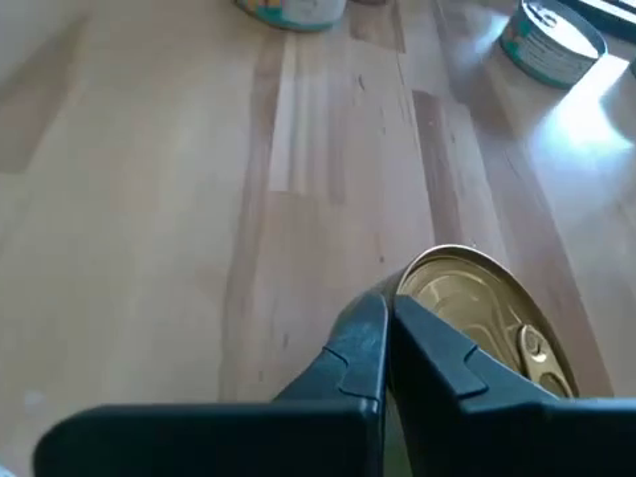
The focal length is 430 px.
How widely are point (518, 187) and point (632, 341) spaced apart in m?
0.107

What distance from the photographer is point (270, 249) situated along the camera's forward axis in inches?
7.36

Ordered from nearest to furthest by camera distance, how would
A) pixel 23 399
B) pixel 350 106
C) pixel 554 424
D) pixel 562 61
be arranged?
1. pixel 554 424
2. pixel 23 399
3. pixel 350 106
4. pixel 562 61

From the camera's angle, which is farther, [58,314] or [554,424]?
[58,314]

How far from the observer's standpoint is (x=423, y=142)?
0.849ft

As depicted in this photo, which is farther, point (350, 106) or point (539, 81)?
point (539, 81)

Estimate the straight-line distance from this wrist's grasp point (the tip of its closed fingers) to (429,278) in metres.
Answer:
0.030

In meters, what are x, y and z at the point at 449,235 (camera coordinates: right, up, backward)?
(0.070, 0.002, -0.222)

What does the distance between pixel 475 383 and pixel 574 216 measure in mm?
249

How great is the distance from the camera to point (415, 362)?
0.250 ft

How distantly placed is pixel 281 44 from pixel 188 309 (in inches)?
7.32

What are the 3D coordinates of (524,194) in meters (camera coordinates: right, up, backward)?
(0.129, 0.028, -0.259)

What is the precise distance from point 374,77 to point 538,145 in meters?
0.128

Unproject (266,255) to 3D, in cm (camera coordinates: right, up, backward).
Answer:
(-2.1, -0.7, -18.5)

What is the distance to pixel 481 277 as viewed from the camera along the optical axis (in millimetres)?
143

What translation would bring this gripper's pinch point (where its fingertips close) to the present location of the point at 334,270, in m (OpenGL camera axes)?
(-0.012, 0.005, -0.082)

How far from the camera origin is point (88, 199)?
17.7cm

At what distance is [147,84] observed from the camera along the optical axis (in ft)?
0.723

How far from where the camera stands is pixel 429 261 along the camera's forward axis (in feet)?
0.442

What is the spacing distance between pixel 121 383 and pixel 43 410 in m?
0.021

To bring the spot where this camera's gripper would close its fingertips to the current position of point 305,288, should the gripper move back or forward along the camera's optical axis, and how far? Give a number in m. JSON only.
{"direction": "forward", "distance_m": 0.073}

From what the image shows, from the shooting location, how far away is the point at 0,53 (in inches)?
8.07

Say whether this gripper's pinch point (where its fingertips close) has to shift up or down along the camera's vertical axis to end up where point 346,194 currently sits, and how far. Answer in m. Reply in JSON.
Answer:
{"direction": "up", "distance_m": 0.041}

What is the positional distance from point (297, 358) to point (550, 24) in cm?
35.4

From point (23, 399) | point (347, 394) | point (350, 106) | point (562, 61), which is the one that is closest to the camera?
point (347, 394)

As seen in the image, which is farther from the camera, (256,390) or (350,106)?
(350,106)

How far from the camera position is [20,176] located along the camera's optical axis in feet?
0.571
